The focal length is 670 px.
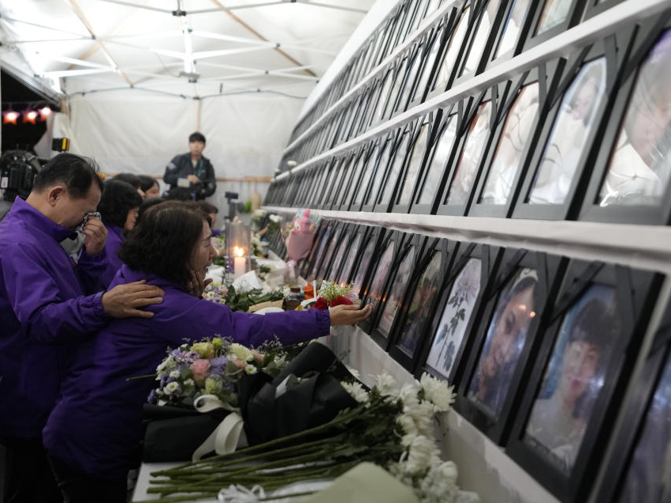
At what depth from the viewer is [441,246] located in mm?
2203

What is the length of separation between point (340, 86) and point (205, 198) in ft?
17.5

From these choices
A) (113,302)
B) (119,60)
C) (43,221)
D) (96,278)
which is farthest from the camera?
(119,60)

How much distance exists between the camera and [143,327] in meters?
2.41

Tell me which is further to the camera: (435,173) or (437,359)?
(435,173)

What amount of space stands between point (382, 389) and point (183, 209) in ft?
3.86

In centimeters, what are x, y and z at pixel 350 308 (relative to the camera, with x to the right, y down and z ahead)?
(6, 23, 271)

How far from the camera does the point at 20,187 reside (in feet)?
13.0

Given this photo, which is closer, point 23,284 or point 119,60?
point 23,284

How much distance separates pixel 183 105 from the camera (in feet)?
40.3

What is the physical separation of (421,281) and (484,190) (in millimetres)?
450

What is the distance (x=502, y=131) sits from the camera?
2.00 metres

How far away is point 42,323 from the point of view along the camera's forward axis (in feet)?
8.23

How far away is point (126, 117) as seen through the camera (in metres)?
12.2

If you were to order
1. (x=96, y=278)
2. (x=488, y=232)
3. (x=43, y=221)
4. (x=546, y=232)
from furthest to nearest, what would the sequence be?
(x=96, y=278)
(x=43, y=221)
(x=488, y=232)
(x=546, y=232)

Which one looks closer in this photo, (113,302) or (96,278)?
(113,302)

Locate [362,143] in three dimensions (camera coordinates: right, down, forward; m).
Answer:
(0.16, -0.65, 4.06)

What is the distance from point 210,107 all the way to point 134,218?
8.59 m

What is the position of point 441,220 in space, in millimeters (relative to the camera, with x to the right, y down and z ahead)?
(340, -101, 2158)

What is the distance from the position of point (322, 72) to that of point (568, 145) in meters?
9.97

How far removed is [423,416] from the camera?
64.7 inches

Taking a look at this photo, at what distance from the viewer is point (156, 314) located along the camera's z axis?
238cm

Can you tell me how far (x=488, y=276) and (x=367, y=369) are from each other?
1002 millimetres
